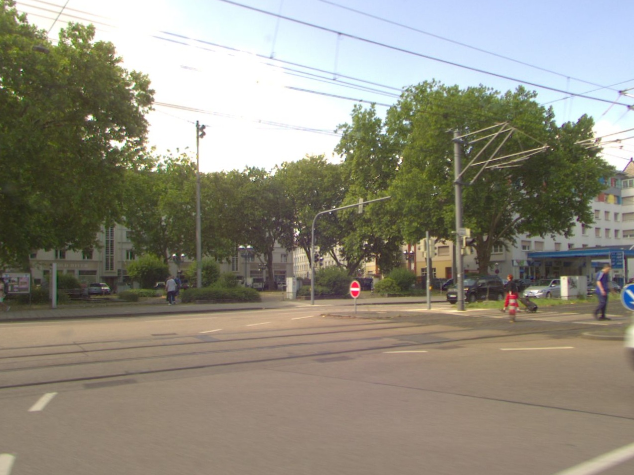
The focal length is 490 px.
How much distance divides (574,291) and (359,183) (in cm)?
3401

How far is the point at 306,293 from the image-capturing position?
35.8m

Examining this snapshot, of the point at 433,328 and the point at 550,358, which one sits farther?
the point at 433,328

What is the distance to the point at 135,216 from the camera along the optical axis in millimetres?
57050

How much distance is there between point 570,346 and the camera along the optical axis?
1005 cm

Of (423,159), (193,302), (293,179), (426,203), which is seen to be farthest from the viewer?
(293,179)

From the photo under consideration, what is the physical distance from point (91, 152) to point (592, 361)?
25.4 m

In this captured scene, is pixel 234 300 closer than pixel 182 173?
Yes

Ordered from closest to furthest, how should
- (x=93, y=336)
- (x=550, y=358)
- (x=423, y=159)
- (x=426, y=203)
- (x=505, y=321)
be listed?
1. (x=550, y=358)
2. (x=93, y=336)
3. (x=505, y=321)
4. (x=426, y=203)
5. (x=423, y=159)

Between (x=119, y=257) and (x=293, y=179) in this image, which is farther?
(x=119, y=257)

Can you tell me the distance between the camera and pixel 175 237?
54.9 metres

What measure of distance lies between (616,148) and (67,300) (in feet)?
99.8

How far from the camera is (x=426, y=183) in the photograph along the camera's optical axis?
147ft

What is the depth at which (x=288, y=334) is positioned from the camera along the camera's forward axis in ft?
41.0

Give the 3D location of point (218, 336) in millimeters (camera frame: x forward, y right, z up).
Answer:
(11987, -2446, -2374)

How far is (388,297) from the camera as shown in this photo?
126 feet

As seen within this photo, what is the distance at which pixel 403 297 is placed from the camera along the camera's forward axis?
1512 inches

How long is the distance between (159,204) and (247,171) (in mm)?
13832

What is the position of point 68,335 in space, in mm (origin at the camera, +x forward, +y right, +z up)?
(12645, -6507, -2465)

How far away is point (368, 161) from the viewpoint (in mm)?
55359

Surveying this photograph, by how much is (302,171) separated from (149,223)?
20.8 meters

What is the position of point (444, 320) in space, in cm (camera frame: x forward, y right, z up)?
(1628, 425, -268)

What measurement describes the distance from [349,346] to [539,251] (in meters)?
68.1
